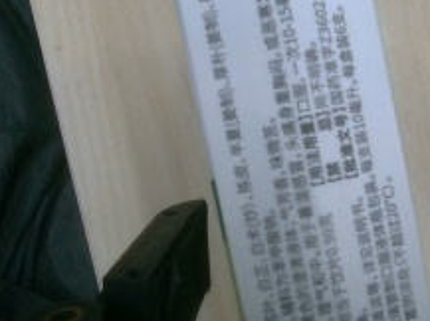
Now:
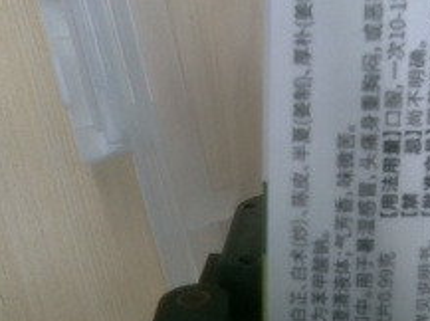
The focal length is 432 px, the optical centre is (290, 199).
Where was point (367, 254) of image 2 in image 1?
moved
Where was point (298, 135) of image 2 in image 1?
moved
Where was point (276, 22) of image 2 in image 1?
moved
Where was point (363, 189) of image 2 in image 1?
moved
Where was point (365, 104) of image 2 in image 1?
moved
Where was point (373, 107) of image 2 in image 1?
moved
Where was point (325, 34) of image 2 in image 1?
moved
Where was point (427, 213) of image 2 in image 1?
moved
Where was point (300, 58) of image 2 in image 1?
moved
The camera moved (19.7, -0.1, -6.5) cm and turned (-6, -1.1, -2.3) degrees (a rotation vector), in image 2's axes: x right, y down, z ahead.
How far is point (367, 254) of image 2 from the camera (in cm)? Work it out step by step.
Same point in image 1: it moved, so can't triangulate
Depth ~ 6.1 cm
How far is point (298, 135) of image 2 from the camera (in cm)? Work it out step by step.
Same point in image 1: it moved, so can't triangulate
Depth ~ 5.8 cm
